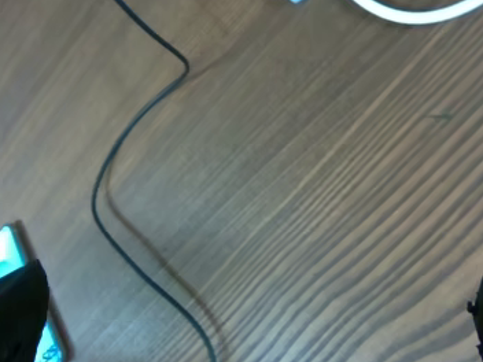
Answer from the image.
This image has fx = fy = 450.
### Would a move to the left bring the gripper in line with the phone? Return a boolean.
True

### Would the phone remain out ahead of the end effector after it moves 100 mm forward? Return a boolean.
True

